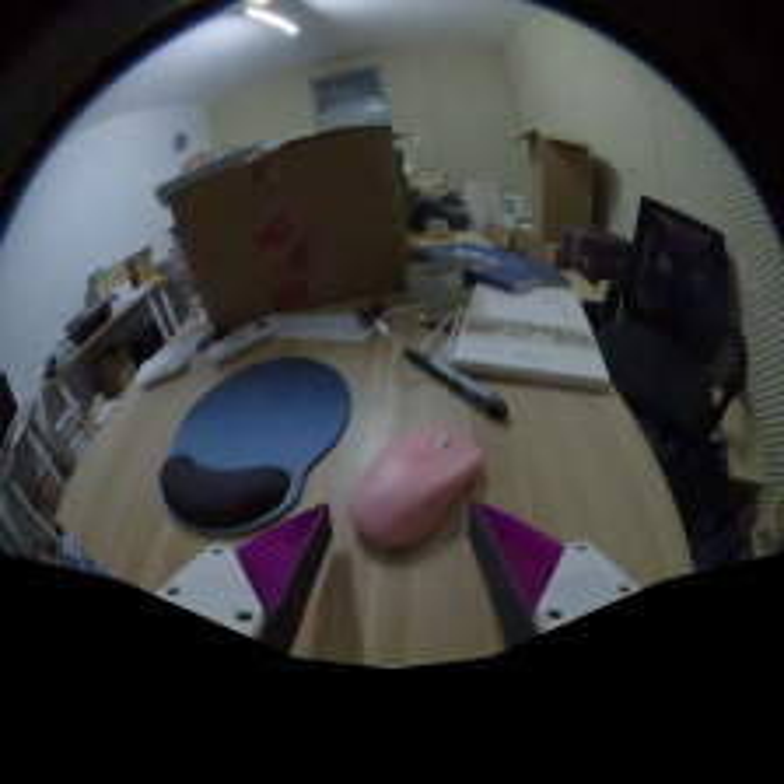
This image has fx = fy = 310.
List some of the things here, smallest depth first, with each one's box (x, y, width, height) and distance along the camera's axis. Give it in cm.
1. pink computer mouse: [346, 427, 134, 119], 18.0 cm
2. black pen: [402, 346, 106, 74], 27.2 cm
3. blue mouse pad: [158, 357, 192, 179], 27.3 cm
4. white book: [452, 284, 157, 104], 33.3 cm
5. brown cardboard box: [172, 126, 234, 203], 43.6 cm
6. white remote control: [206, 315, 74, 49], 46.4 cm
7. blue book: [410, 242, 160, 52], 51.9 cm
8. brown cardboard box: [514, 130, 78, 112], 125.9 cm
9. brown cardboard box: [511, 228, 49, 42], 199.9 cm

